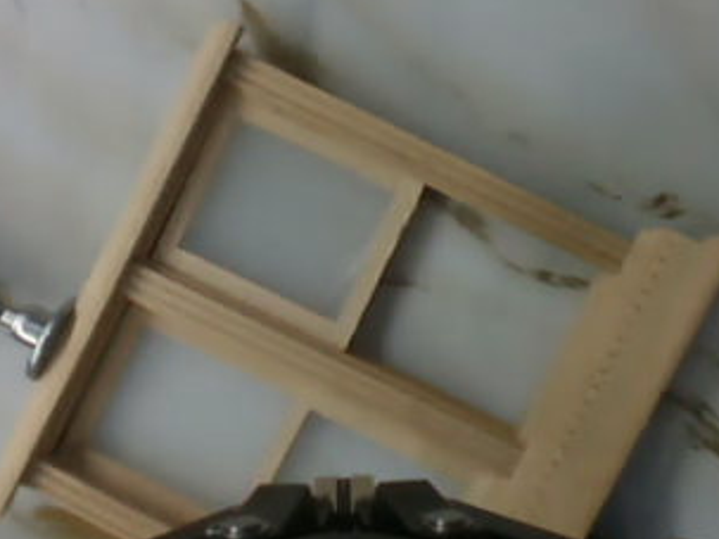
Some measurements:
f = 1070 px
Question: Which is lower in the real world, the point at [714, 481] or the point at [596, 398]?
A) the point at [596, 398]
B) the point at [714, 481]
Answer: B

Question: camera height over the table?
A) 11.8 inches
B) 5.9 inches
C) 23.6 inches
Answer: A

